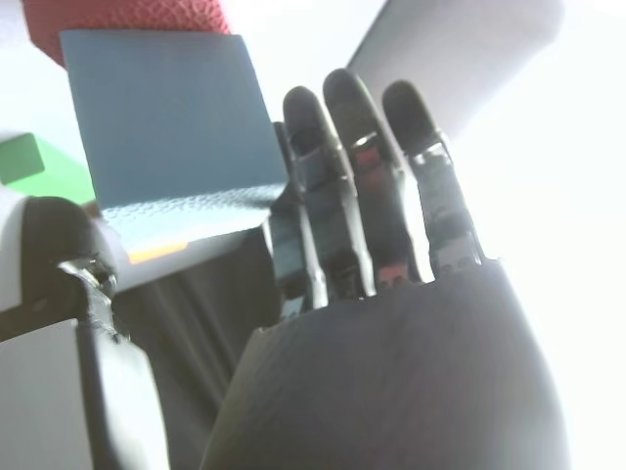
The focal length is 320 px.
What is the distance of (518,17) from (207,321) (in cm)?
89.3

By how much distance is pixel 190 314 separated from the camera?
880mm

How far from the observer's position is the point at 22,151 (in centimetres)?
22.1

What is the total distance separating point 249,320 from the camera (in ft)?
3.036

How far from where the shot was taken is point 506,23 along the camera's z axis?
30.2cm

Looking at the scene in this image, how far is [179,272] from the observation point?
90.1 centimetres

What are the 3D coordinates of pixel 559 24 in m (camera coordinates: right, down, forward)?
(0.205, -0.205, 0.286)

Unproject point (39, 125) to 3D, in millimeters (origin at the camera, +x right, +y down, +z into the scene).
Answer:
(-203, -86, 217)

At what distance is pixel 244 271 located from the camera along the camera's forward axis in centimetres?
95.9

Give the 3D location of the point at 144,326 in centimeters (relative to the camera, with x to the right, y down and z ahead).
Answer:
(-49.5, 19.9, 83.6)

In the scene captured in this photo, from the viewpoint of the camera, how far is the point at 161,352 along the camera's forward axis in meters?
0.834

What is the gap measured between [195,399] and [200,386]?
34mm

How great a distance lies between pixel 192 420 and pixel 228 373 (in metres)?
0.136

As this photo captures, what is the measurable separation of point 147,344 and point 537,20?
3.183 ft

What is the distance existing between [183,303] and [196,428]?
0.320 metres

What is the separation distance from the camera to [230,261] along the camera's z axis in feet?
3.133

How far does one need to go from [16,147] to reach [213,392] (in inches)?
30.50

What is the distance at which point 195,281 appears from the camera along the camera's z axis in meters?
0.908
